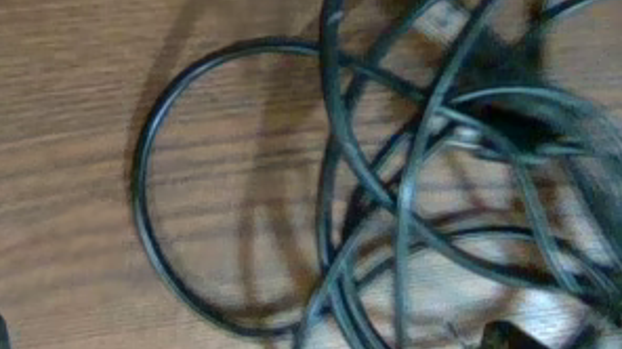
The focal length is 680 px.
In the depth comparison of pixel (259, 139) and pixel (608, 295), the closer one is pixel (259, 139).
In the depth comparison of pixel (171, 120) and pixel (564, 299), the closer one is pixel (171, 120).
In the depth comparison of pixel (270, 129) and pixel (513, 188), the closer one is pixel (270, 129).
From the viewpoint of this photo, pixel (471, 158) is 19.3 cm away.
